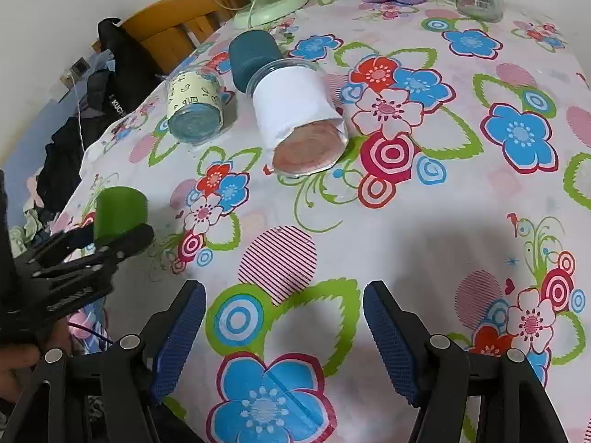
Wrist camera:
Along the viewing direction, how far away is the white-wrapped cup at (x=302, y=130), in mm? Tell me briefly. Seen from the camera, the white-wrapped cup at (x=302, y=130) lies at a depth of 185 millimeters.
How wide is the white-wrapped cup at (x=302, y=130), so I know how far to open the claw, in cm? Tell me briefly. Edge to edge, the white-wrapped cup at (x=302, y=130) spans 5.7 centimeters.
